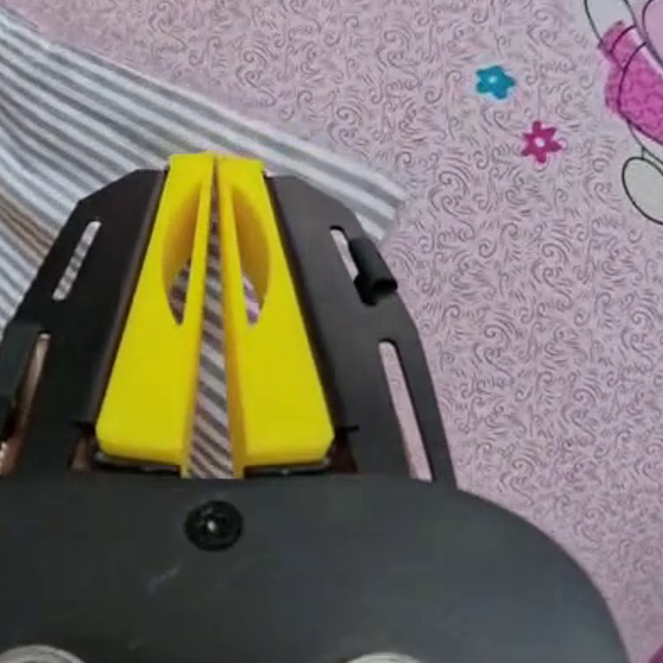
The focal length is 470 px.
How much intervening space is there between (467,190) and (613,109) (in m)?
0.078

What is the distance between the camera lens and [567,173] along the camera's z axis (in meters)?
0.194

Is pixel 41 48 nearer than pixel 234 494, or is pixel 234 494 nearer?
pixel 234 494

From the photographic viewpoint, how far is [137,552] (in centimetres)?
5.1

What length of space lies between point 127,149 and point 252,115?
0.065 metres

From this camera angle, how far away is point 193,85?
206mm

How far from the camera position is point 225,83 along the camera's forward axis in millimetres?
204

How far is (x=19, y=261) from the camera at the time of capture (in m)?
0.228

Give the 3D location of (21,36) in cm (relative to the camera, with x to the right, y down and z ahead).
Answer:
(-18.6, -16.9, 20.2)

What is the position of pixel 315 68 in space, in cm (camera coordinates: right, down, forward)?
(-0.3, -11.9, 19.7)

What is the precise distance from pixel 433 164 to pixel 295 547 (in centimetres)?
18.0

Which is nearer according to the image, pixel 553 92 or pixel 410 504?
pixel 410 504

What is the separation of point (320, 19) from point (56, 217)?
0.171 m

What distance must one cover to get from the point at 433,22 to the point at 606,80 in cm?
8.5

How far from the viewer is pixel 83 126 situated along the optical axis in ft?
0.671

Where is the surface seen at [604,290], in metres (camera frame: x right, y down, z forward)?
(0.124, -0.009, 0.206)

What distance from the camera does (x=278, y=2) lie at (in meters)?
0.190

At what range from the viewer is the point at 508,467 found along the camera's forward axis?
0.236m

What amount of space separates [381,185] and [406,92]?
44 millimetres

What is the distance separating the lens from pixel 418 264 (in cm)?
21.2
